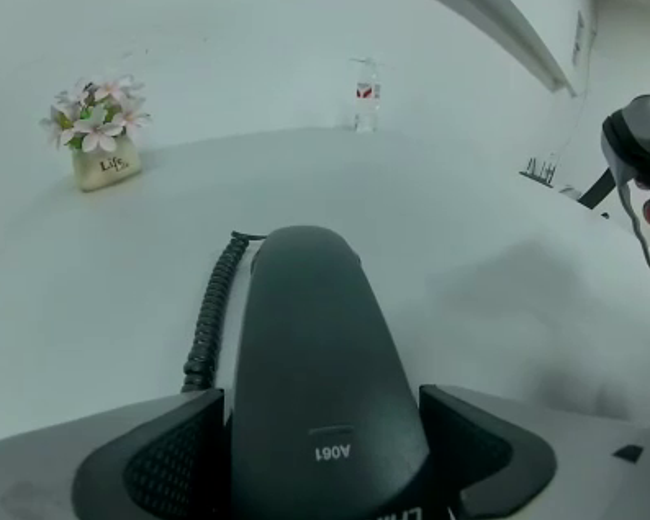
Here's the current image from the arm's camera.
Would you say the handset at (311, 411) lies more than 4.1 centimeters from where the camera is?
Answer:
yes
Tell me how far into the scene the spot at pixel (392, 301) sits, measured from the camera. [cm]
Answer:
Roughly 16.5 centimeters from the viewpoint.
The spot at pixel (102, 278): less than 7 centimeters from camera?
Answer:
no
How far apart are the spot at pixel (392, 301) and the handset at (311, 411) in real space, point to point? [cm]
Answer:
Somewhere around 10.6 centimeters.
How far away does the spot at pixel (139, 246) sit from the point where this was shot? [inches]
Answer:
Maybe 8.0 inches.
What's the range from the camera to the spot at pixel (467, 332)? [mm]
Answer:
That's 145 millimeters.
